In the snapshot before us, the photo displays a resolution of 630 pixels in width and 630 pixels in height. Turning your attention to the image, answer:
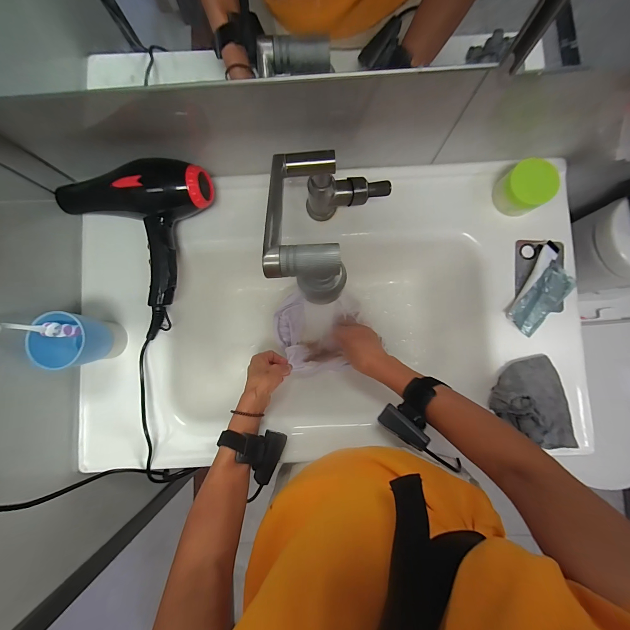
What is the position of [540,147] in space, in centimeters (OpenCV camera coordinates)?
(36.1, -26.9, 47.7)

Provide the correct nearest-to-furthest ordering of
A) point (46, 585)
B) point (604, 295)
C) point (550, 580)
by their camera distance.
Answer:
1. point (550, 580)
2. point (46, 585)
3. point (604, 295)

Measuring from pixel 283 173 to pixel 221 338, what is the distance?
0.343 metres

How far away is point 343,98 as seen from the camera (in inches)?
17.34

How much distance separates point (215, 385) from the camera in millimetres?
567

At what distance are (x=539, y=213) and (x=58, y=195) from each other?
0.761 meters

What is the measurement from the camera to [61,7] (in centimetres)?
44.2

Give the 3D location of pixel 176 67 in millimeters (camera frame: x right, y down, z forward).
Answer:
(-239, -427, 513)

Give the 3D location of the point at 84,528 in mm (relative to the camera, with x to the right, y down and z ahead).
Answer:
(-370, 343, 478)

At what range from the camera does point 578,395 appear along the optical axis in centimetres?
45.6

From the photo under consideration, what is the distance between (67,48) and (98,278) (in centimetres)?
36.0

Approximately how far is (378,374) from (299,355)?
17.2 centimetres

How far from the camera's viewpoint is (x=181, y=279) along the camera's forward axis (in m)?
0.508

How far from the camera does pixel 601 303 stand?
0.852 metres

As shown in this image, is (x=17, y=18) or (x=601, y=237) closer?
(x=17, y=18)

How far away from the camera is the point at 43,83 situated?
0.457m

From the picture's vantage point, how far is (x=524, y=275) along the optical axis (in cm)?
47.9

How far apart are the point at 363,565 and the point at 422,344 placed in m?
0.427

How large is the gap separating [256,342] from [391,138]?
1.439 feet

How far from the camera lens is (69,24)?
457 millimetres

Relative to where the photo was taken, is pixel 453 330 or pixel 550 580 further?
pixel 453 330

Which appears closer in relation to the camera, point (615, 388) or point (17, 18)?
point (17, 18)

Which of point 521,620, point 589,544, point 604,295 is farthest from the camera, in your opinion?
point 604,295
